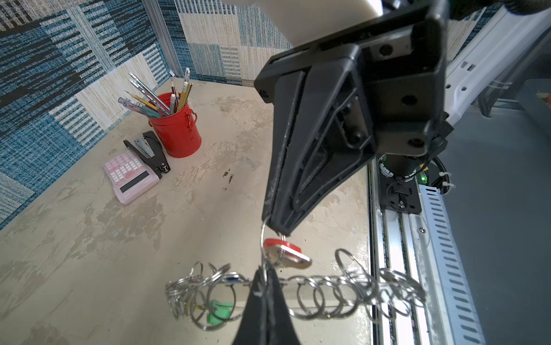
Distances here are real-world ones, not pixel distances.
Distance between the spot at [250, 28] and the spot at [74, 38] please
459 mm.
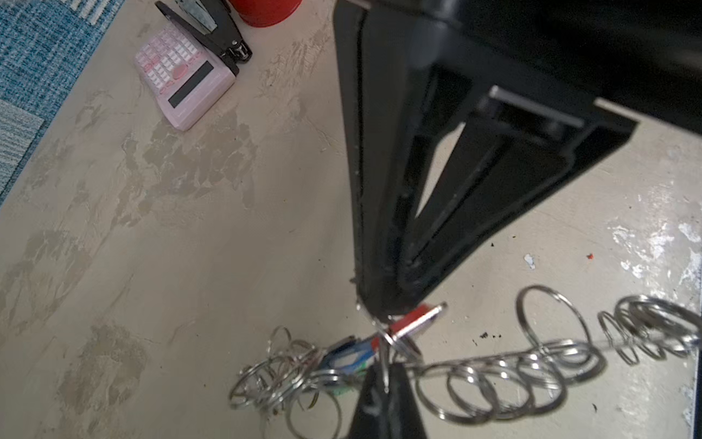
Distance between the spot at [237, 306] and the spot at [681, 112] please
342 mm.
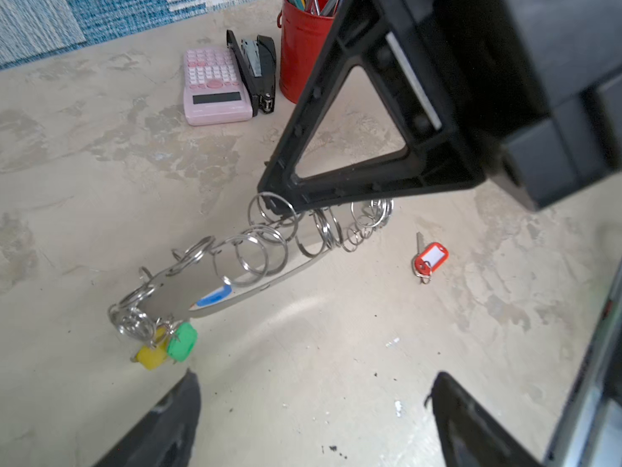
Distance between the spot at [506, 464] and the spot at [109, 409] please
263 mm.
